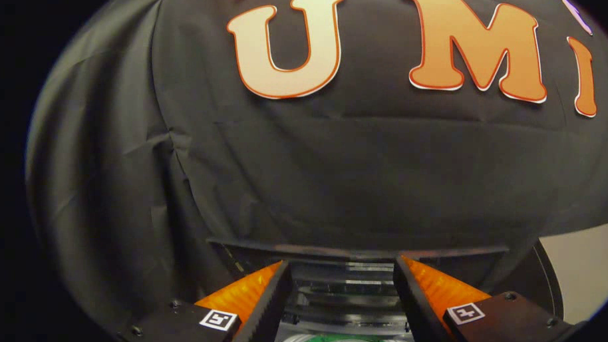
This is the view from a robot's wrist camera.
the point at (251, 68) z-depth (cm): 45.7
the black booth wall at pixel (175, 162) depth value (cm): 59.0
closest between the point at (291, 81) and the point at (459, 305): point at (459, 305)
